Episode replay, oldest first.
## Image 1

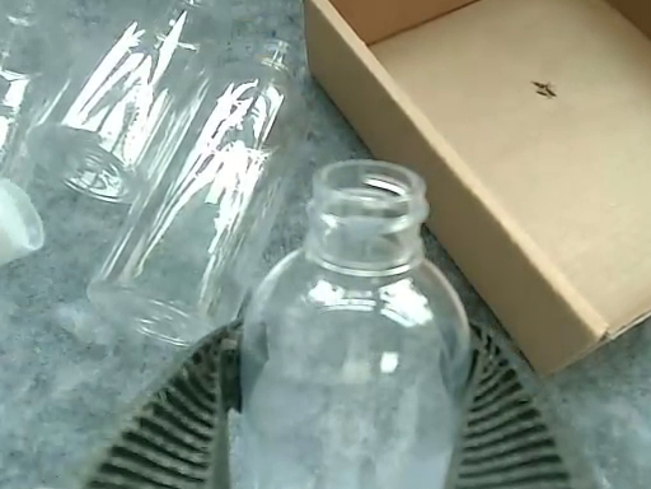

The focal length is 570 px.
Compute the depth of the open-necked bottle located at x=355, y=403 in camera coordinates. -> around 10.7 centimeters
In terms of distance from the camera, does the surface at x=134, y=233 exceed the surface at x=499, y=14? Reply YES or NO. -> NO
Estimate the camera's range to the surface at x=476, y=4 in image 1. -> around 26.0 centimeters
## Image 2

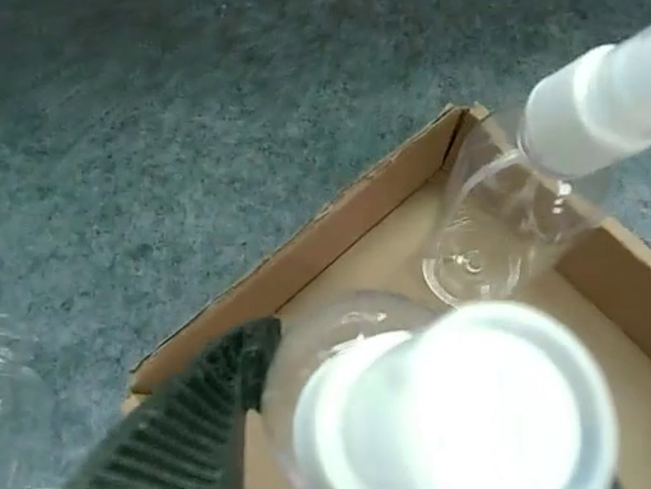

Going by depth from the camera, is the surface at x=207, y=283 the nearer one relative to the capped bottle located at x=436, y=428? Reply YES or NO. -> NO
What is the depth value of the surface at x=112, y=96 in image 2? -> around 25.4 centimeters
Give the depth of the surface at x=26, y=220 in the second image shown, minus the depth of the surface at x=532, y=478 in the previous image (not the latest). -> 15.3 centimeters
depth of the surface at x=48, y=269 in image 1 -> around 19.7 centimeters
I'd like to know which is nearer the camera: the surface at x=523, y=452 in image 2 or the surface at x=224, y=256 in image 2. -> the surface at x=523, y=452 in image 2
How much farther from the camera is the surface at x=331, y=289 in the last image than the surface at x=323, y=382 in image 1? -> 11.5 centimeters
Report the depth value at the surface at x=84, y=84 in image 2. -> around 25.6 centimeters
